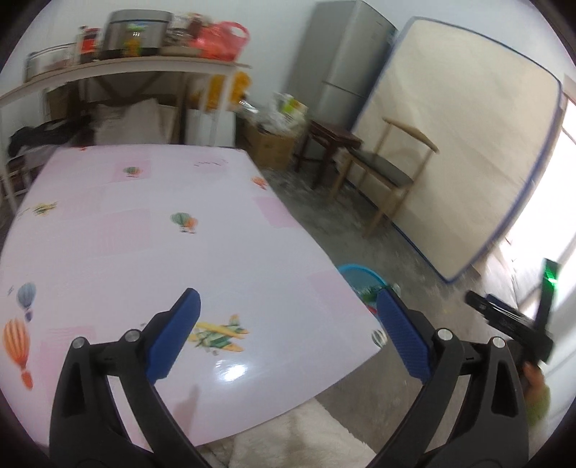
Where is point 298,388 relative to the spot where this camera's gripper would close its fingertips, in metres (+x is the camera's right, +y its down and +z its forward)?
(0.010, 0.133, 0.060)

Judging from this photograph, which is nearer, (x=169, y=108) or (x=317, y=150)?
(x=169, y=108)

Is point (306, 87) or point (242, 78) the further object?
point (306, 87)

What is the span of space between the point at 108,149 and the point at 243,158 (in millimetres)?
394

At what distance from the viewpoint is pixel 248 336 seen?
22.4cm

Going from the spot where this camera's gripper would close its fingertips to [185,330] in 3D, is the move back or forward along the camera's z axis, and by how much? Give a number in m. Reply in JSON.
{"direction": "back", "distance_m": 0.044}

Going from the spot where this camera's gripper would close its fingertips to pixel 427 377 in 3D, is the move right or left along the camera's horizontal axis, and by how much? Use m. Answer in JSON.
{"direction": "right", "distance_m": 0.047}

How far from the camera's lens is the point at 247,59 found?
5.108ft

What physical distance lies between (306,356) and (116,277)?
0.831 feet

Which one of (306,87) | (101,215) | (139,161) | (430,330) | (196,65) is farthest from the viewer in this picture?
(306,87)

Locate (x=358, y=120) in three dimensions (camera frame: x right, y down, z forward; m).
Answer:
(0.612, -0.963, 1.712)

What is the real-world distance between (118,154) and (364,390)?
1049mm

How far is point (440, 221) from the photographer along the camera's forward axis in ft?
4.061

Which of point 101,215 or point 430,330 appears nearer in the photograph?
point 430,330

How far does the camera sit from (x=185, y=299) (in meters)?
0.093

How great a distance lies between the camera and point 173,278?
0.246m

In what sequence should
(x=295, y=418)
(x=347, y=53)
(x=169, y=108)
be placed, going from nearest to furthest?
(x=295, y=418) → (x=169, y=108) → (x=347, y=53)

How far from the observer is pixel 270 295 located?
27.6 cm

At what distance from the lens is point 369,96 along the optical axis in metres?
1.589

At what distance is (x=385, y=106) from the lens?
1.479 metres

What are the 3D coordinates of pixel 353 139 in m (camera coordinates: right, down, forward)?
(0.447, -0.626, 1.401)

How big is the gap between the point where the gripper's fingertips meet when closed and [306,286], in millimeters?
182

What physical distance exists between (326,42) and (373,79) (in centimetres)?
53.5

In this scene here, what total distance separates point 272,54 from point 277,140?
1057 mm

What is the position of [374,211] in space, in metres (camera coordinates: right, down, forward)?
(0.668, -0.143, 1.640)

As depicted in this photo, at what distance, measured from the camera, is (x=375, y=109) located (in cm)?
156.4

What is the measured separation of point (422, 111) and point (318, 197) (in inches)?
41.18
